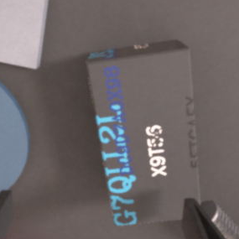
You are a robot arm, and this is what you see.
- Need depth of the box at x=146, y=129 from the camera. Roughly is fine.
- 0.13 metres
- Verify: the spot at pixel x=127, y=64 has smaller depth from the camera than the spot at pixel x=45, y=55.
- yes
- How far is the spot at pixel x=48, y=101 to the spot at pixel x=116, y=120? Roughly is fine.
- 0.05 metres
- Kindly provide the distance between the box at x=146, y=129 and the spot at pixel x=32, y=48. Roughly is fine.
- 0.07 metres
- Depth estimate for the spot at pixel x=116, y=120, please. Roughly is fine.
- 0.13 metres
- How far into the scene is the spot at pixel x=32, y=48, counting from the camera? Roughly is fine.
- 0.14 metres
